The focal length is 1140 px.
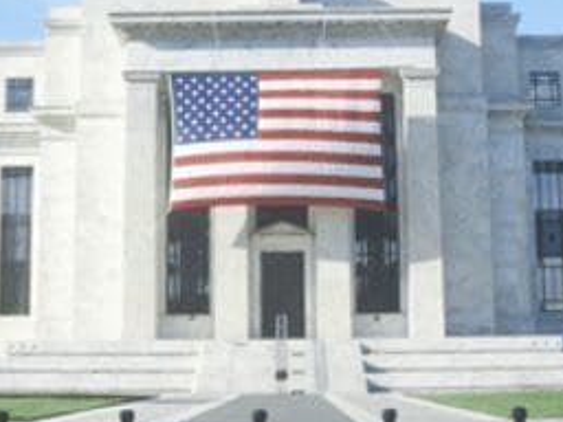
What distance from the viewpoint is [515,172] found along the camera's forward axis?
46.5 m

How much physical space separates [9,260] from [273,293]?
1256 centimetres

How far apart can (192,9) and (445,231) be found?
1297cm

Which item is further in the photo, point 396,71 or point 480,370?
point 396,71

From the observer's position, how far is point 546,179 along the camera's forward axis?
4903 centimetres

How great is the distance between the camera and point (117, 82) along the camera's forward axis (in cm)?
4525

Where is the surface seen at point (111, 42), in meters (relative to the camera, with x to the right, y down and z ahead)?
(-6.84, -6.76, 45.53)

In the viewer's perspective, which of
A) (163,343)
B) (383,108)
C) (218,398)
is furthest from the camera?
(383,108)

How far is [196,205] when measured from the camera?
3947 cm

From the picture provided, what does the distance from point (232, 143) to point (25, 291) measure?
46.2ft

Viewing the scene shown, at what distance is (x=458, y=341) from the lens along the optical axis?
3889cm

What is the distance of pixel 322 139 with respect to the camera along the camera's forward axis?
129 ft

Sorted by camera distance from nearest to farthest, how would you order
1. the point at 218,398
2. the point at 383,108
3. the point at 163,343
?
the point at 218,398 < the point at 163,343 < the point at 383,108

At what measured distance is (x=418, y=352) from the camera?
38305 millimetres

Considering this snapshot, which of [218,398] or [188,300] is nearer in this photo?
[218,398]

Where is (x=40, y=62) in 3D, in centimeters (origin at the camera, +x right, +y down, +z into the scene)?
(-1067, -659, 5041)

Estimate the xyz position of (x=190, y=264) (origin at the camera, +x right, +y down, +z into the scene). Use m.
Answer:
(-3.48, 2.05, 43.68)

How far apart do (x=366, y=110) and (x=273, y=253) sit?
7.21 meters

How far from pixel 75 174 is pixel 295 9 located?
36.4ft

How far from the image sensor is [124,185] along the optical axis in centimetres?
4241

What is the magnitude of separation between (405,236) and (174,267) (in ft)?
29.1

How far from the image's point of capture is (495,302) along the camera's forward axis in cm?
4556

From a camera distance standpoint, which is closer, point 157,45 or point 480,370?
point 480,370
